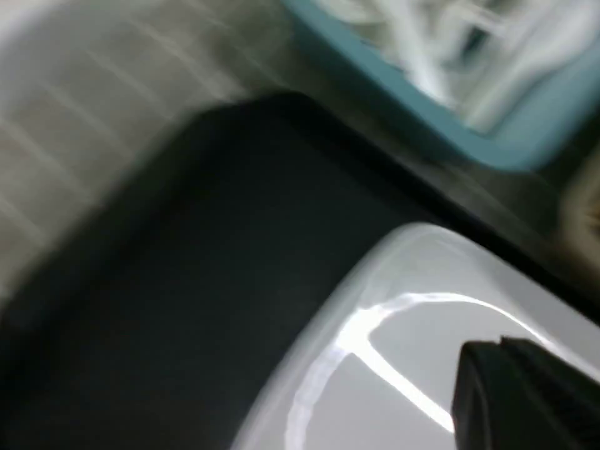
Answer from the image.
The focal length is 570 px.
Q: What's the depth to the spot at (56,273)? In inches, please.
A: 13.3 inches
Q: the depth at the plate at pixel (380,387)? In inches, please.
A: 14.5 inches
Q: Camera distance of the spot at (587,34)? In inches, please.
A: 16.2 inches
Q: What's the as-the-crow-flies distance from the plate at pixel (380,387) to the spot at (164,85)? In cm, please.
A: 25.6 centimeters
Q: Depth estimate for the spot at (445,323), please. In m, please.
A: 0.383 meters
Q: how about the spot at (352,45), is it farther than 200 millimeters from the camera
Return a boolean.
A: true
